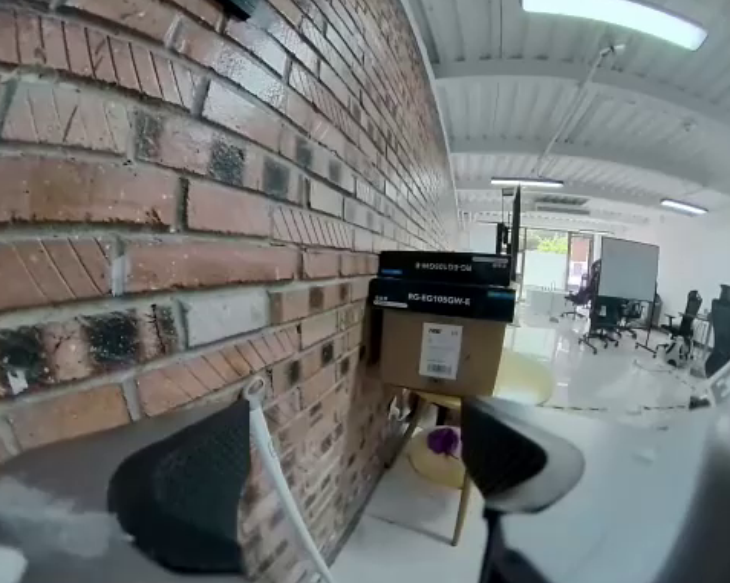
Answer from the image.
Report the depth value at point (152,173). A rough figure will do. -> 6 inches
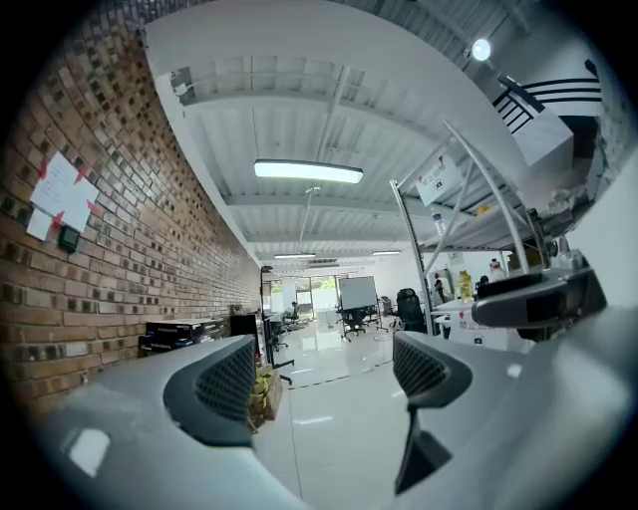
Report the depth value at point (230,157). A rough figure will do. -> 57 inches
